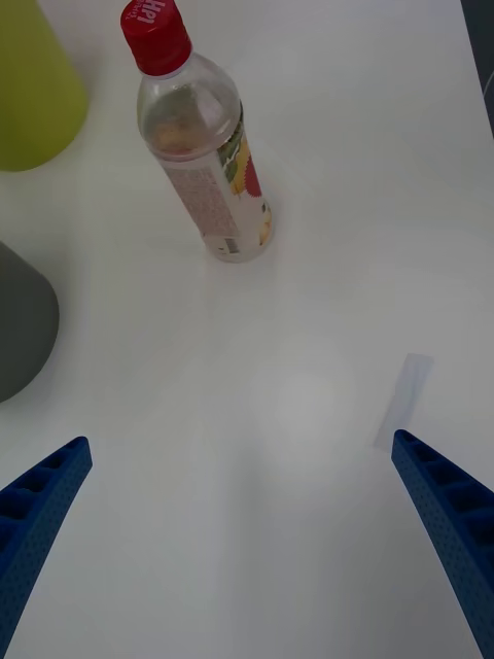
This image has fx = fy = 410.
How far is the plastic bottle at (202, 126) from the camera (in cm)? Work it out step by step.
Real size ~ 6.3 cm
Edge pixels: (145, 142), (243, 115)
Size in the image = sqrt((243 - 145)**2 + (142 - 115)**2) = 102 px
Depth = focal length * real size / size in the image = 410 * 6.3 / 102 = 25.3 cm
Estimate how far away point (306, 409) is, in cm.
33.2
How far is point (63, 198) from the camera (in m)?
0.45
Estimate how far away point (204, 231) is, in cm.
33.9
